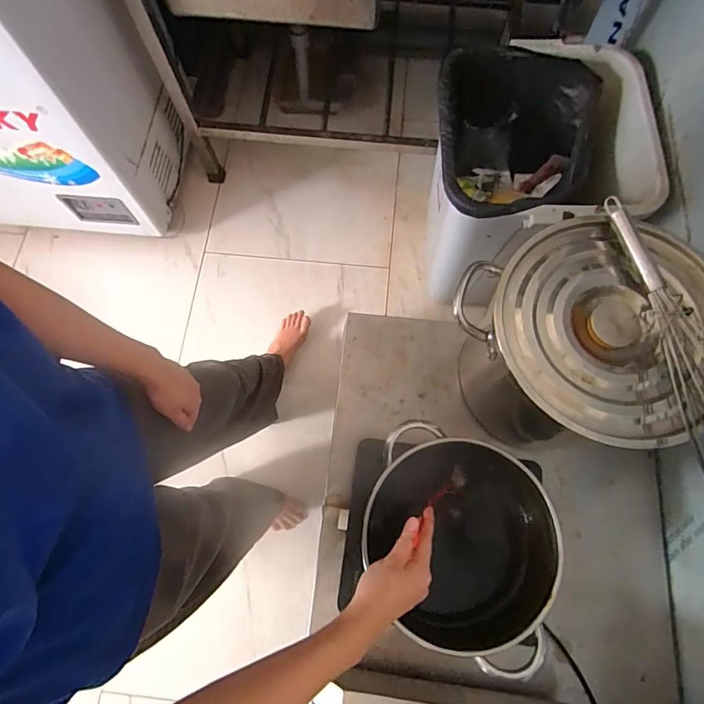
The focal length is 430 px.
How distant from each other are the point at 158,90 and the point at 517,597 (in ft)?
4.514

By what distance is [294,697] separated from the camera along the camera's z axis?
359 mm

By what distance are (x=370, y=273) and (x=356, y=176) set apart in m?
0.335

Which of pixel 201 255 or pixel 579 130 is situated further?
pixel 201 255

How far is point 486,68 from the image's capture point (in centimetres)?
93.8

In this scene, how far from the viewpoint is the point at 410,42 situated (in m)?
1.520

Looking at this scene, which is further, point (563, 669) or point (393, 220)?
point (393, 220)

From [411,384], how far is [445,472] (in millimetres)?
183

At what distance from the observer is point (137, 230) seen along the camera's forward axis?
125.8 cm

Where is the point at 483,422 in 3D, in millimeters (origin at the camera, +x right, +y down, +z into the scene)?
(244, 130, 797)

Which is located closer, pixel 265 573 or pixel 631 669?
pixel 631 669

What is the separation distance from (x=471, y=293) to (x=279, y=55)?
3.099ft

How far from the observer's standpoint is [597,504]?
0.774m

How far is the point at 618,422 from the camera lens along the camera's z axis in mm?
533

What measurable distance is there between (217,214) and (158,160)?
232mm

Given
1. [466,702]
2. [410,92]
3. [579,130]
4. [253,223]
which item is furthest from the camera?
[410,92]

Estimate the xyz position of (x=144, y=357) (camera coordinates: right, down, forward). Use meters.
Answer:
(-0.240, 0.007, 0.498)

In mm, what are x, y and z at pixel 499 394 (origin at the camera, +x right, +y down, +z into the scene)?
(253, 73, 740)

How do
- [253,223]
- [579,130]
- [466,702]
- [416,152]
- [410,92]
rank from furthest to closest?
[410,92] → [253,223] → [416,152] → [579,130] → [466,702]

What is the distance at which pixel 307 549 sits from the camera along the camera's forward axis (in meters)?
1.104

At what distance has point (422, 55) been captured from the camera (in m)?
1.543

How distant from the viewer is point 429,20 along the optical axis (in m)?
1.451

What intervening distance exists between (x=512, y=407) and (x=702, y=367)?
274 mm
